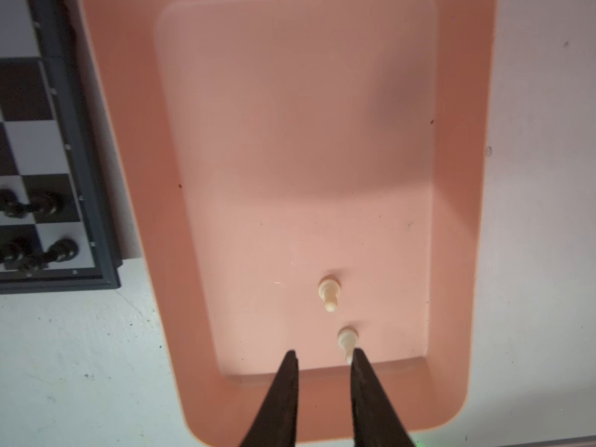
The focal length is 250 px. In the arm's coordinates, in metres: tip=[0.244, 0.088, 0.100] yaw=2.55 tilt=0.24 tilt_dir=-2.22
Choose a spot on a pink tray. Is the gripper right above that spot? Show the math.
Pink tray: at (136, 190)
Going straight down, the gripper lands at: (318, 262)
Offset right in the picture: about -0.094 m
Offset up in the picture: about 0.055 m
Picture right, in the arm's axes = (cos(yaw), sin(yaw)) = (cos(2.55), sin(2.55)) = (-0.830, 0.558)
Picture up, in the arm's axes = (-sin(yaw), cos(yaw)) = (-0.558, -0.830)
Move = offset right * picture right + offset up * picture up = -0.094 * (-0.830, 0.558) + 0.055 * (-0.558, -0.830) = (0.047, -0.098) m
New position = tip + move = (0.244, 0.088) + (0.047, -0.098) = (0.291, -0.010) m
Distance to move = sqrt(0.047^2 + (-0.098)^2) = 0.109 m
Lined up (within 0.02 m)? 0.109 >= 0.02, so no
